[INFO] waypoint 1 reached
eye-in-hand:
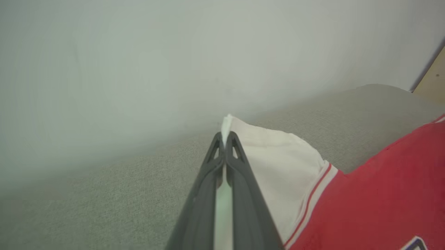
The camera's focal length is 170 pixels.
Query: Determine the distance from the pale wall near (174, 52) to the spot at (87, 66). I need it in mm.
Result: Roughly 143 mm.
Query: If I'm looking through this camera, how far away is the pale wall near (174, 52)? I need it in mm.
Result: Looks like 308 mm.
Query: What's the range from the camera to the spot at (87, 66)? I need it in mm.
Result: That's 264 mm.
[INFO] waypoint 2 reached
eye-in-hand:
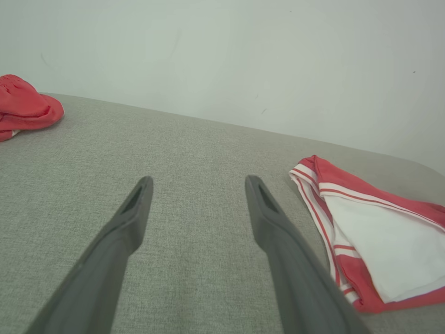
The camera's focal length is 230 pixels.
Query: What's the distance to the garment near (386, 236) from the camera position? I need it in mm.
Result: 251 mm or so.
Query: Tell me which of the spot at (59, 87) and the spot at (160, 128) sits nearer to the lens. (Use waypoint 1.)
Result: The spot at (59, 87) sits closer.
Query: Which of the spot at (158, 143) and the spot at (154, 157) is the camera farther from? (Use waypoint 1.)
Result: The spot at (158, 143) is deeper.
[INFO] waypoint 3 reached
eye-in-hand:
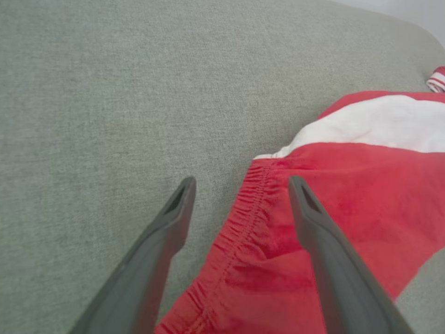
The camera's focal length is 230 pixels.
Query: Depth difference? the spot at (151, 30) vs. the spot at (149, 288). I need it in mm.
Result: The gap is 119 mm.
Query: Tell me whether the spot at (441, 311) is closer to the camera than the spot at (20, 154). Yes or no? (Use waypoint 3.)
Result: No.
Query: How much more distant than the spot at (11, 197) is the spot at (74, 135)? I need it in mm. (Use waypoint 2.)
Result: It's 101 mm deeper.
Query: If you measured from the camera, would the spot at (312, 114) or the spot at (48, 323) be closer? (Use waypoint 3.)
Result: the spot at (48, 323)
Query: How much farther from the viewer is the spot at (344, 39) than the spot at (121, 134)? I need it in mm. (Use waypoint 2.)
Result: It's 280 mm farther away.
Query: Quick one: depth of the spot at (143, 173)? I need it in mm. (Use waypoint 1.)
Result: Looks like 220 mm.
